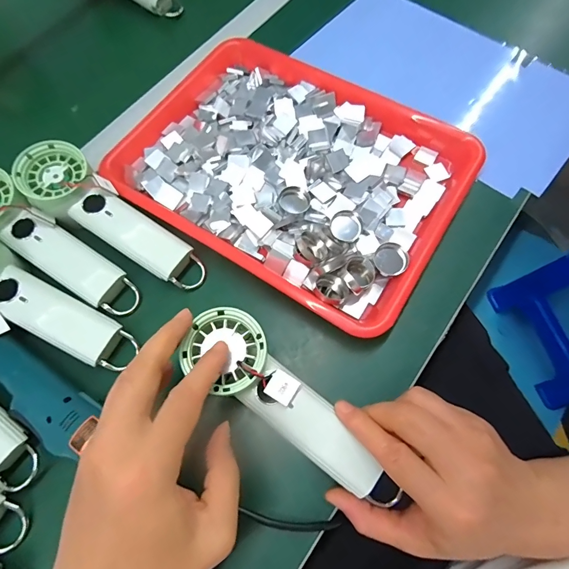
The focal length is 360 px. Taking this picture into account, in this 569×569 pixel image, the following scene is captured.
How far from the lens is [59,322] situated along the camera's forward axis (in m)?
0.30

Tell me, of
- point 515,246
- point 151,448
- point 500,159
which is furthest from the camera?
point 515,246

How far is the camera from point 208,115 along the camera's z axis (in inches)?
16.39

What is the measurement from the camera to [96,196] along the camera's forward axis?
34.0 centimetres

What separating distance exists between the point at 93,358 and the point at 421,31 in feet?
1.91

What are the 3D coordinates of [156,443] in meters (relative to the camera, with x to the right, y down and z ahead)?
(-0.069, 0.085, 0.193)

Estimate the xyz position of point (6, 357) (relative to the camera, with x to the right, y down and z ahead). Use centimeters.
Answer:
(-23.3, 6.1, 30.3)

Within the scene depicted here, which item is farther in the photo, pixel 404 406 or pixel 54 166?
pixel 54 166

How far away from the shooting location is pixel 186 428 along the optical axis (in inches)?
8.19

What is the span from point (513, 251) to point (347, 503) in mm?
1233

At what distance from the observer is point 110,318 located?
0.32 meters

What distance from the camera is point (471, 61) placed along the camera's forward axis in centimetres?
48.7

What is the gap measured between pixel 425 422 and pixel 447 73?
50.3 cm

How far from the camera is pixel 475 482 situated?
22.0 centimetres

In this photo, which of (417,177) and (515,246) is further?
(515,246)

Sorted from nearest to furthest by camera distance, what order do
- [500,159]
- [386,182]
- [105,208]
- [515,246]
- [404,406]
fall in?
[404,406] < [105,208] < [386,182] < [500,159] < [515,246]

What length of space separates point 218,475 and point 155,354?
0.279 ft

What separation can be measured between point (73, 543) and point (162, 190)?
29.1cm

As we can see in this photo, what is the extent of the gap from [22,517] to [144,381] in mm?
177

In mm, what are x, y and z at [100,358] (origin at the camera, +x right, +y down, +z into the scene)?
(-155, 62, 305)

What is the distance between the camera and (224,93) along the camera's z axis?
0.43 metres

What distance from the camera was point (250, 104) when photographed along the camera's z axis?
1.366ft
